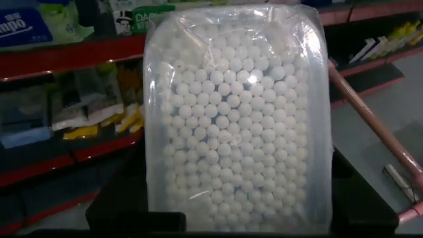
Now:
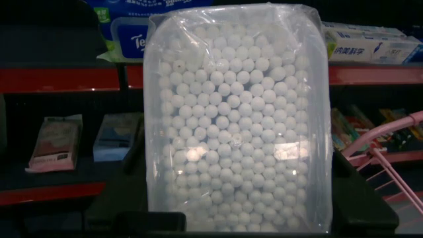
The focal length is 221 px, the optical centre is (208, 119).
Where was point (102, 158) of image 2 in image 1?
[15, 144]
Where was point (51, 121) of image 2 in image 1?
out of view
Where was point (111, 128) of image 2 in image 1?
[14, 108]
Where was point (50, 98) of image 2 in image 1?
out of view
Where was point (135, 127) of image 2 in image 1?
[46, 102]
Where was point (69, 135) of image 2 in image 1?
out of view
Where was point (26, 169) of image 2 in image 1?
out of view
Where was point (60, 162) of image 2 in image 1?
out of view
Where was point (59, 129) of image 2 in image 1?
out of view
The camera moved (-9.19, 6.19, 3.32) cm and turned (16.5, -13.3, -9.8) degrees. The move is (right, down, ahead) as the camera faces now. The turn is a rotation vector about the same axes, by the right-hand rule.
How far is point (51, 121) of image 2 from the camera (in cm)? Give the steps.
Same point in image 1: out of view, so can't triangulate
Depth by eye ~ 75.5 cm
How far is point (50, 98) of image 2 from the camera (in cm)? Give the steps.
Same point in image 1: out of view, so can't triangulate
Depth by eye ~ 75.5 cm
